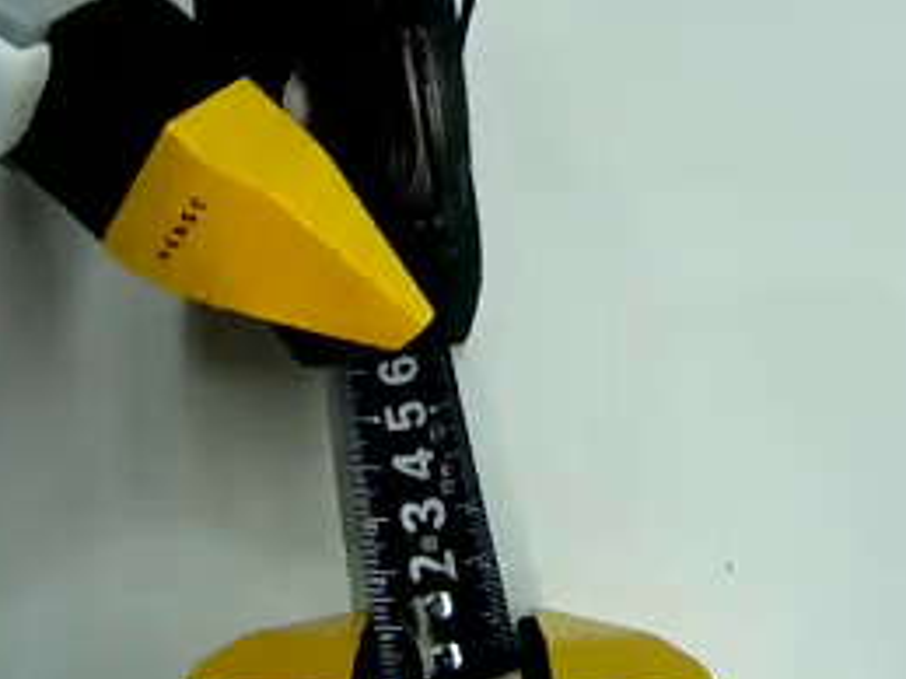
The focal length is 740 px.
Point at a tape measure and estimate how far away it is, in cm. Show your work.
Pixel: (421, 544)
Edges: (351, 537), (484, 506)
Size in pixels = √((484 - 351)² + (537 - 506)²) = 137 px
True size ≈ 2.4 cm
Depth = focal length · true size / size in pixels = 740 · 2.4 / 137 = 13.0 cm
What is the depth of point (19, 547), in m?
0.14
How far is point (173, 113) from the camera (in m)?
0.10
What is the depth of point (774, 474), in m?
0.14
